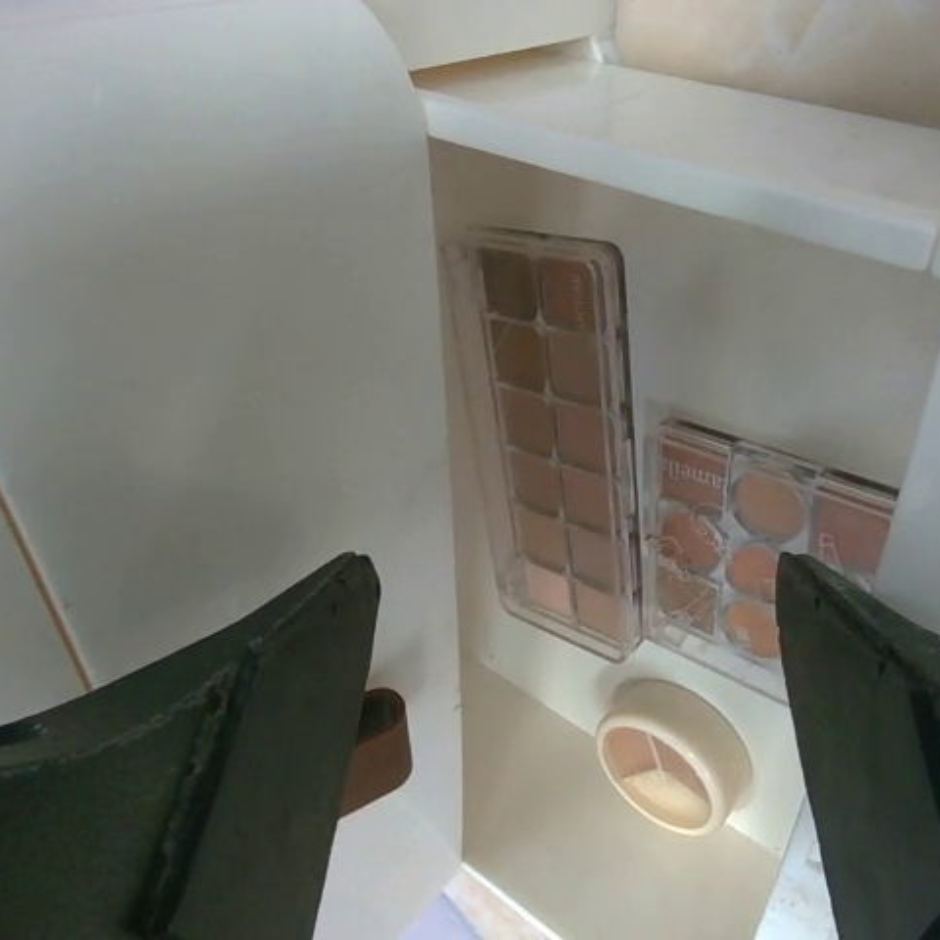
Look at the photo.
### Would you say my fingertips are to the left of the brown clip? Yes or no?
No.

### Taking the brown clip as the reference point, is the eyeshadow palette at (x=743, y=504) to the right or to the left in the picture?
Right.

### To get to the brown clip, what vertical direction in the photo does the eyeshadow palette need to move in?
Down.

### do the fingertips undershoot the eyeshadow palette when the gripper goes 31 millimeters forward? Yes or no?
Yes.

